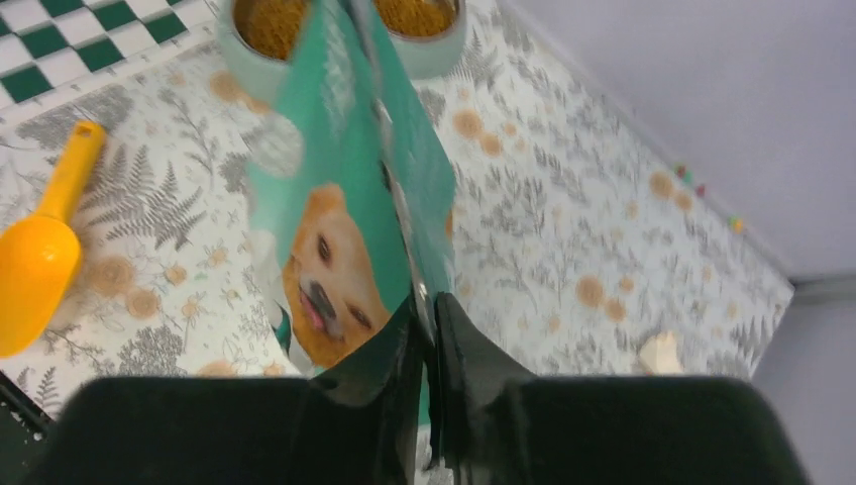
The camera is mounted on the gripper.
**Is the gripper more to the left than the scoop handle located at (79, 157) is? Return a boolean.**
False

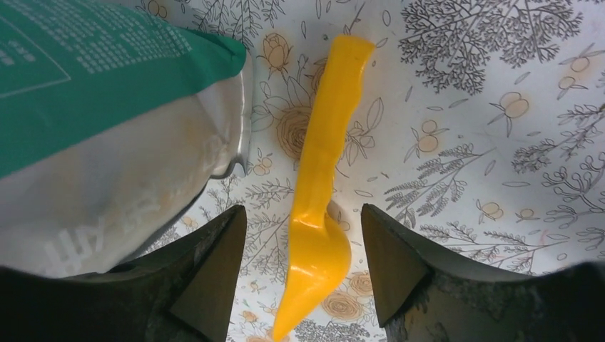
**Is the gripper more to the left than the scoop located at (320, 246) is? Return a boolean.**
True

